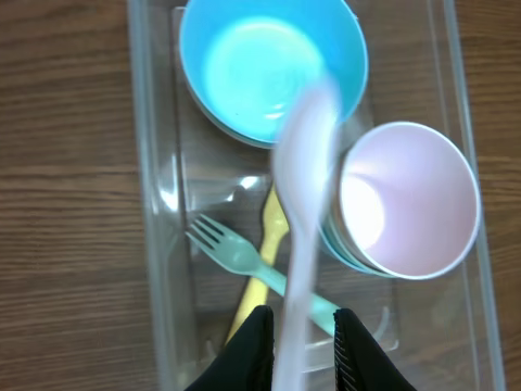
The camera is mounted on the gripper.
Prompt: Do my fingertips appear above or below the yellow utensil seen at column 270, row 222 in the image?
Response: below

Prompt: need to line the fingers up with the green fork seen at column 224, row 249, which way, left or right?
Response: left

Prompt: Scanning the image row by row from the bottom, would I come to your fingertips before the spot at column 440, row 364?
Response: no

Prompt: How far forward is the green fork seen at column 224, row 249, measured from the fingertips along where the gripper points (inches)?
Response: 5.6 inches

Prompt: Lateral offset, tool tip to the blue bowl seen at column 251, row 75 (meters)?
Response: left by 0.040 meters

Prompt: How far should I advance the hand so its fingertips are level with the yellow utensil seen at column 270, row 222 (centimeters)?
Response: 15.9 centimeters

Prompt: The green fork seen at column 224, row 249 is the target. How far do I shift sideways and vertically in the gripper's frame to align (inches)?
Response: left by 2.3 inches; down by 3.0 inches

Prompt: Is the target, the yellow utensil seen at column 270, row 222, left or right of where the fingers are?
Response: left

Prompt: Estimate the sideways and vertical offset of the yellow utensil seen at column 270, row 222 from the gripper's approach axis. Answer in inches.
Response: left by 1.0 inches; down by 2.5 inches

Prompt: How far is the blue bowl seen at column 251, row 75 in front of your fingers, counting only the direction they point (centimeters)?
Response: 20.0 centimeters

